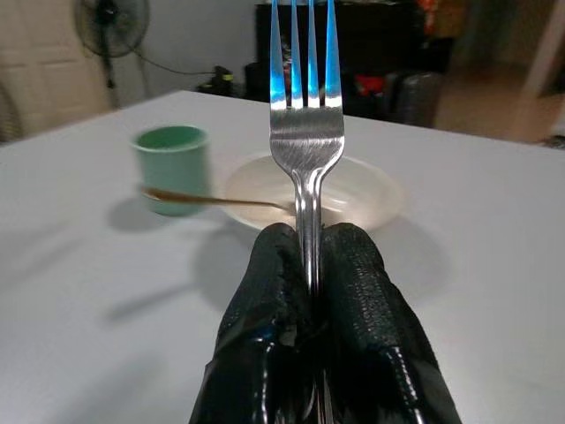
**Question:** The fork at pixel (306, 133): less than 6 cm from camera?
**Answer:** no

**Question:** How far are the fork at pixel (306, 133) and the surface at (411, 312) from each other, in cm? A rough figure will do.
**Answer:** 7 cm

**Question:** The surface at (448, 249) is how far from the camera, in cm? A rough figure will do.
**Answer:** Looks like 35 cm.

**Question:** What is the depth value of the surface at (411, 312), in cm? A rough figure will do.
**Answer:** Close to 6 cm.

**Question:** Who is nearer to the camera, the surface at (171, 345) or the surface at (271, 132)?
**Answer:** Pretty sure it's the surface at (271, 132).

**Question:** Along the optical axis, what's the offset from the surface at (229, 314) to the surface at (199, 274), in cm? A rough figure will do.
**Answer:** The surface at (199, 274) sits 25 cm further back.

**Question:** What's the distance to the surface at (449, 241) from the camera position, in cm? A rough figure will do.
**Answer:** I'd estimate 36 cm.

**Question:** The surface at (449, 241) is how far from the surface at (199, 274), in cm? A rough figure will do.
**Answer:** I'd say 25 cm.

